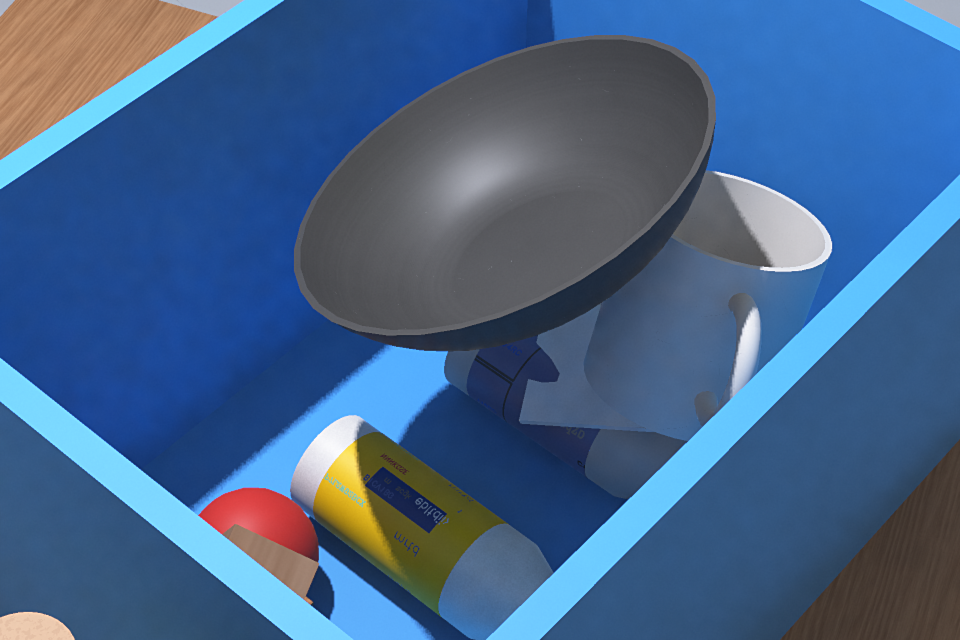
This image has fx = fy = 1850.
more distant of the bowl at (510, 195) / pixel (124, 67) ... Pixel (124, 67).
more distant of pixel (127, 515) / the bottle at (417, 527) ... The bottle at (417, 527).
more distant of pixel (99, 87) / pixel (860, 589) ... Pixel (99, 87).
